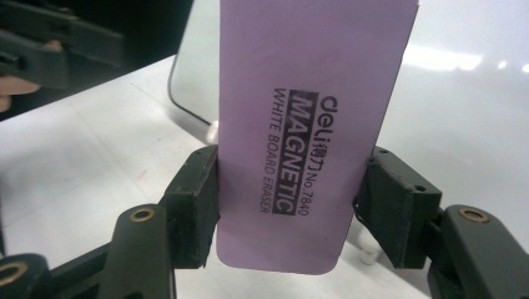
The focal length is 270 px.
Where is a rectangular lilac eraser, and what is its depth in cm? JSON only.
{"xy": [311, 52], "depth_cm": 7.2}
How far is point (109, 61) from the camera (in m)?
0.22
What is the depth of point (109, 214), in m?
0.24
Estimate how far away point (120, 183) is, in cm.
26.6
